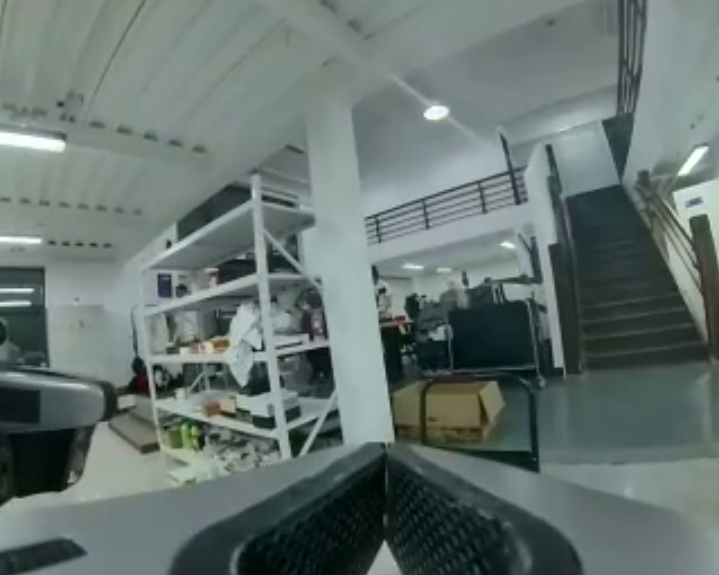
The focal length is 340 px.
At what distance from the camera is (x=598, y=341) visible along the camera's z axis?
9.985 feet

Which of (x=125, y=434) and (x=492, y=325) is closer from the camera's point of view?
(x=492, y=325)

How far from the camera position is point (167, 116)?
2.429 m

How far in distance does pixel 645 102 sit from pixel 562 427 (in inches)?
139.73

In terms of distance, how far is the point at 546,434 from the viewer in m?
1.790

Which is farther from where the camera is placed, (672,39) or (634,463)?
(672,39)

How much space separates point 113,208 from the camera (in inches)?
154.36

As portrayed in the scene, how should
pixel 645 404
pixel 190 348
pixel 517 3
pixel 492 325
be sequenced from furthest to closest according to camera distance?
1. pixel 492 325
2. pixel 190 348
3. pixel 645 404
4. pixel 517 3

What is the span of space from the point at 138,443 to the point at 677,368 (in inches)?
208.45

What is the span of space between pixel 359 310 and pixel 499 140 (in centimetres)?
719.0

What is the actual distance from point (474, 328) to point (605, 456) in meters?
1.877

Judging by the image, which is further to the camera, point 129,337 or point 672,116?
point 129,337

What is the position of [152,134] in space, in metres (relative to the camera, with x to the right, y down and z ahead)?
(-1.819, -1.307, 2.607)

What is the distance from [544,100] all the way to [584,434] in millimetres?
6886

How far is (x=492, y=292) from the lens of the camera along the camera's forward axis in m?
3.588

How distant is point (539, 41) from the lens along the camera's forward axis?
16.272ft

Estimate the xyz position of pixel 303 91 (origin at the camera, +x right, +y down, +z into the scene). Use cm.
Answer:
(-43.7, -144.3, 231.2)

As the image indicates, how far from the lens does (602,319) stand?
3.245 metres

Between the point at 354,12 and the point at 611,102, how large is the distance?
758.7cm

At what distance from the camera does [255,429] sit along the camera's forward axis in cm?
184.8

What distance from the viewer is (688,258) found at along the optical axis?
2.690m

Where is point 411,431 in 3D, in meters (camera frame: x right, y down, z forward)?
(0.336, 0.971, 2.179)

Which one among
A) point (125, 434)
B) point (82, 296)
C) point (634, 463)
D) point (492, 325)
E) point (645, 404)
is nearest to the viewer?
point (634, 463)
